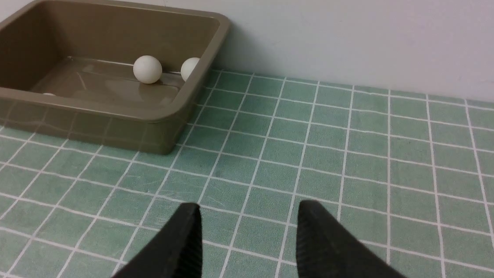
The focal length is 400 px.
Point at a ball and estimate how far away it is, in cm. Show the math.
Pixel: (147, 67)
Opposite edges: (133, 69), (161, 69)
Span in the image = 161 - 133 = 28 px
Physical span: about 4.0 cm
Distance = focal length * physical span / span in the image = 400 * 4.0 / 28 = 57.1 cm
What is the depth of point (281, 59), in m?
0.583
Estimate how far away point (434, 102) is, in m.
0.542
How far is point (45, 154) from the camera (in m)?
0.488
